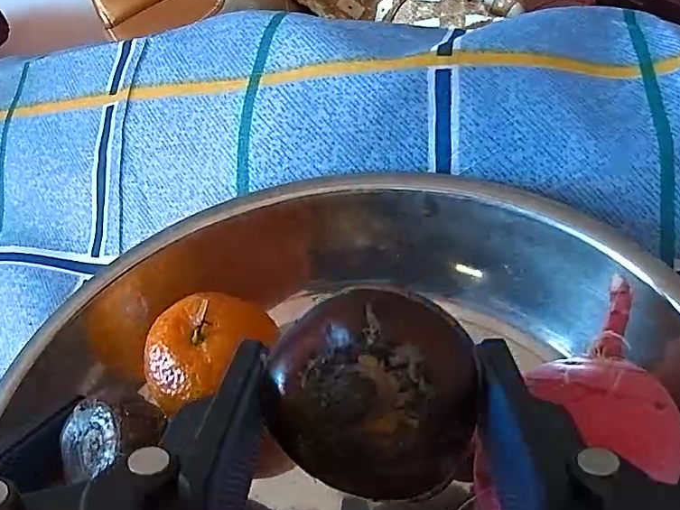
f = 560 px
Query: The dark purple fruit at [368, 390] or the steel bowl at [524, 268]: which one is nearer the camera?
Result: the dark purple fruit
Query: the dark purple fruit at [368, 390] how wide
Result: 4 cm
